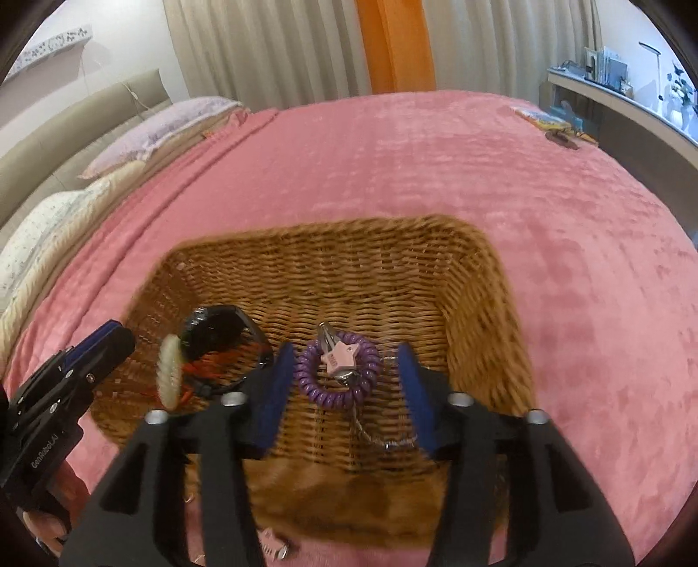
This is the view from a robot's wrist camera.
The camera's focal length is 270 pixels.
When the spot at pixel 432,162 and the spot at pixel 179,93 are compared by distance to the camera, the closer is the spot at pixel 432,162.
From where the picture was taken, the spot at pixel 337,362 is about 151 mm away.
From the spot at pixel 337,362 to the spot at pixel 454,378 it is 72 mm.
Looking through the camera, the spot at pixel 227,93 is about 1500 mm away.
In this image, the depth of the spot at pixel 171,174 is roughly 644 mm.
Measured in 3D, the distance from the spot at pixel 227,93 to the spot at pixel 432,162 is 1982 mm.
